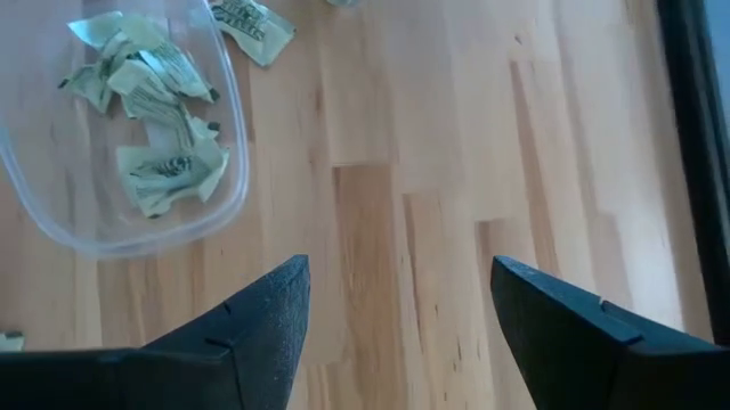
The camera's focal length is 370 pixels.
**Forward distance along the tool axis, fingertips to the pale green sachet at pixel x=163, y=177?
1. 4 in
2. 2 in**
1.

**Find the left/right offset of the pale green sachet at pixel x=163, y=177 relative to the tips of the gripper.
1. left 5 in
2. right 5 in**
1.

